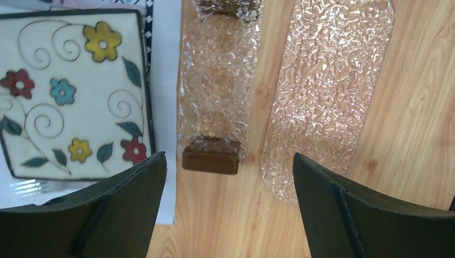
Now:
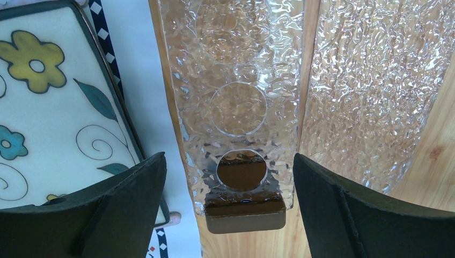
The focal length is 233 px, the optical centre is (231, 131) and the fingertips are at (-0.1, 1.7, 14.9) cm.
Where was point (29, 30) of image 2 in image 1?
[107, 22]
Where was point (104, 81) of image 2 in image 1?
[141, 61]
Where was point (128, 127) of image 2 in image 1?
[147, 95]
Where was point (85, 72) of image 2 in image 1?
[130, 53]
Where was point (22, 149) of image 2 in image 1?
[71, 98]
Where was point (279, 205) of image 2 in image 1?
[234, 157]
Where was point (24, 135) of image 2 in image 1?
[76, 88]
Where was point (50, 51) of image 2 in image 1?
[114, 37]
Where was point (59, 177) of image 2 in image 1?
[87, 125]
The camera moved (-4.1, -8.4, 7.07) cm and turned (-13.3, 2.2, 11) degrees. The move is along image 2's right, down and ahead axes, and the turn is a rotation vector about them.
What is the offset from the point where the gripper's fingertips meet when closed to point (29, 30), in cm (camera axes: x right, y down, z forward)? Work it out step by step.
Same point in image 1: (107, 22)
Lens distortion: small
Without the rotation = (107, 22) rotated by (13.3, -2.2, -11) degrees = (49, -24)
Disparity in y = -24 - 30 = -54 px
Pixels from centre = -24 - 131 = -155 px
Depth = (focal length × move down - pixels from centre × move ahead) / disparity = (233 × (-8.4) - (-155) × 7.07) / (-54) = (-1957.2 - (-1095.85)) / (-54) = -861.35 / (-54) = 16.0 cm
Right of the camera ≈ -14.1 cm
Down from the camera ≈ -7.0 cm
From the fingertips = (right, down, depth) - fingertips = (-14.1, -7.0, 16.0) - (-0.1, 1.7, 14.9) = (-14.0, -8.7, 1.1) cm
Would the fingertips close on that exact spot? no
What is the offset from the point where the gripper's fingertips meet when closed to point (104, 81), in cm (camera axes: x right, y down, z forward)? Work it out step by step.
Same point in image 1: (141, 61)
Lens distortion: small
Without the rotation = (141, 61) rotated by (13.3, -2.2, -11) degrees = (103, 17)
Disparity in y = 17 - 81 = -64 px
Pixels from centre = 17 - 131 = -114 px
Depth = (focal length × move down - pixels from centre × move ahead) / disparity = (233 × (-8.4) - (-114) × 7.07) / (-64) = (-1957.2 - (-805.98)) / (-64) = -1151.22 / (-64) = 18.0 cm
Right of the camera = (x - centre x) × depth / focal length = (104 - 231) × 18.0 / 233 = -9.8 cm
Down from the camera = (y - centre y) × depth / focal length = (81 - 131) × 18.0 / 233 = -3.9 cm
From the fingertips = (right, down, depth) - fingertips = (-9.8, -3.9, 18.0) - (-0.1, 1.7, 14.9) = (-9.7, -5.6, 3.1) cm
Would the fingertips close on that exact spot? no
